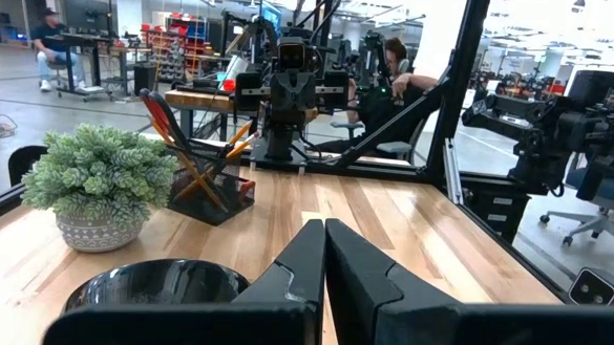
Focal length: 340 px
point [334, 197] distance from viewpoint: 26 inches
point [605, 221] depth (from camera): 97 inches
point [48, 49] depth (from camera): 173 inches
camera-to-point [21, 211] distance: 18 inches
